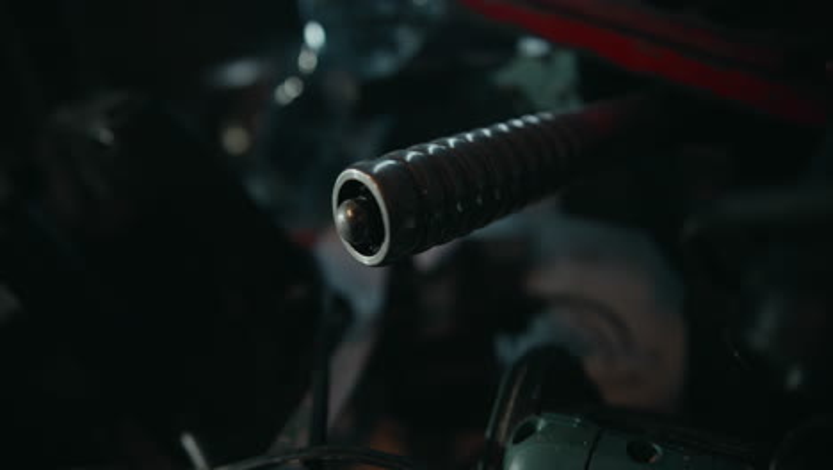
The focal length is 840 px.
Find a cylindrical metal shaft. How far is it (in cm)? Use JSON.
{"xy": [479, 175], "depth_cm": 24.3}
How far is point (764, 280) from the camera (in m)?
0.218
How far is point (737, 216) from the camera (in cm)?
23.3
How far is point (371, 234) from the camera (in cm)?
23.1
